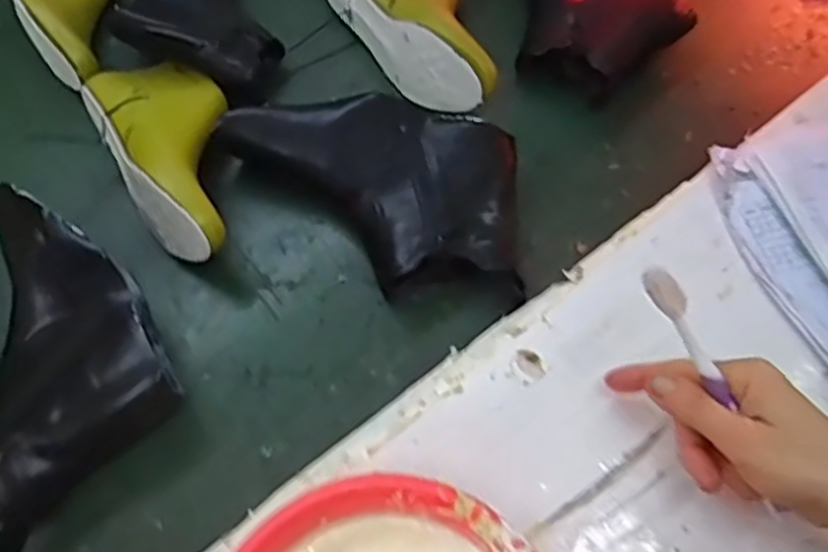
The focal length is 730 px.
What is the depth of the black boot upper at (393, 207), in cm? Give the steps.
Edge pixels: (214, 139), (515, 143)
Physical size ≈ 24.7 cm
Apparent size = √((515 − 214)² + (143 − 139)²) = 301 px
Depth = focal length × physical size ÷ apparent size = 730 × 24.7 ÷ 301 = 59.9 cm
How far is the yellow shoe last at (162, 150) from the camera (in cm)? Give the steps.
Edge pixels: (104, 71), (203, 263)
Physical size ≈ 18.5 cm
Apparent size = √((203 − 104)² + (263 − 71)²) = 216 px
Depth = focal length × physical size ÷ apparent size = 730 × 18.5 ÷ 216 = 62.5 cm
